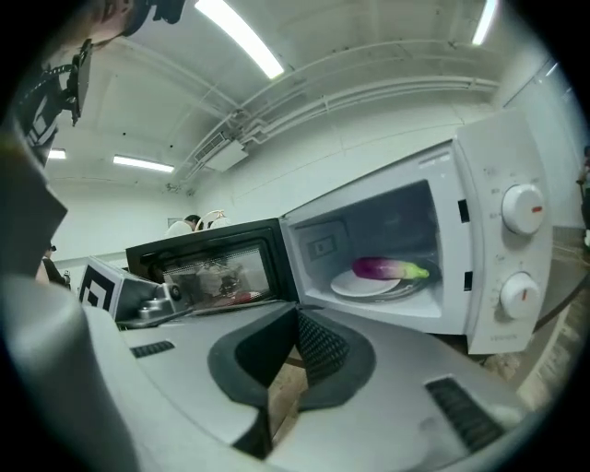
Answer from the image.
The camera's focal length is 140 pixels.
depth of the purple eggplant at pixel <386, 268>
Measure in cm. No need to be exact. about 23 centimetres
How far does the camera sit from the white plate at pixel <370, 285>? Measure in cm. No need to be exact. about 25 centimetres
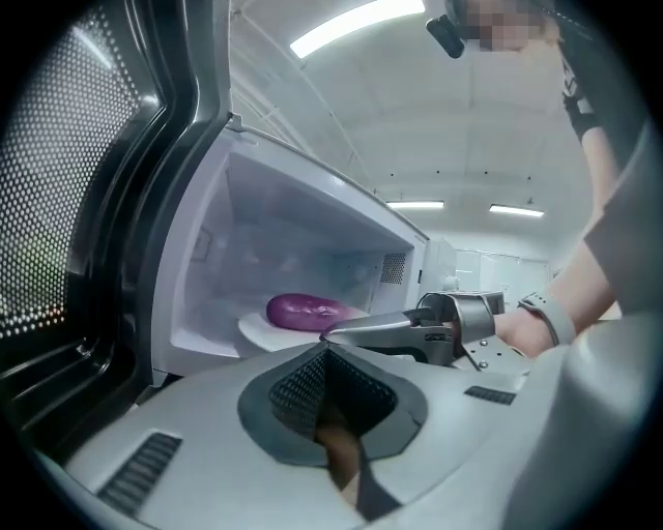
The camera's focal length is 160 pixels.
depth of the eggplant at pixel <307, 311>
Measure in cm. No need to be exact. about 18 centimetres
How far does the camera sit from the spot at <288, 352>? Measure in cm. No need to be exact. about 9 centimetres
